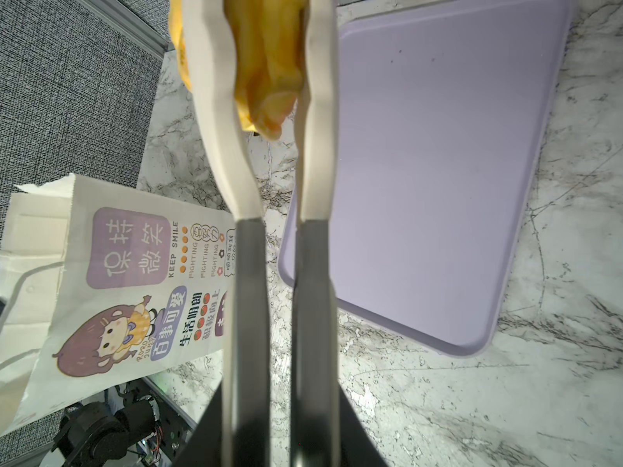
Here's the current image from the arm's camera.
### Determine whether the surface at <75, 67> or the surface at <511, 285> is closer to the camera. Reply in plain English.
Closer: the surface at <511, 285>

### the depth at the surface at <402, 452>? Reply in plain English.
Close to 0.327 m.

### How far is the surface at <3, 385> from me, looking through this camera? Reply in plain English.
Depth: 0.246 m.

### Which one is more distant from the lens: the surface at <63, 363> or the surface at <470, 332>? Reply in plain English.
Probably the surface at <470, 332>.

